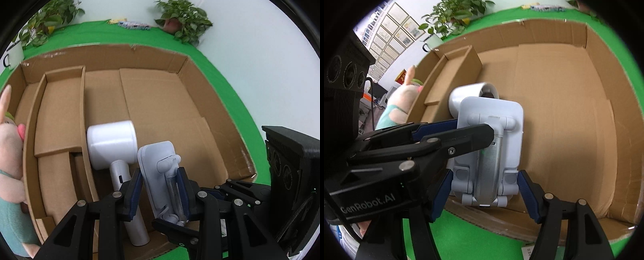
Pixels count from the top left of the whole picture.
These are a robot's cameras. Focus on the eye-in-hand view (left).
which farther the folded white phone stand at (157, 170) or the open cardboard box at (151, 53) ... The open cardboard box.
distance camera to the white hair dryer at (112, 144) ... 12.6 centimetres.
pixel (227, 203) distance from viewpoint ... 6.9 centimetres.
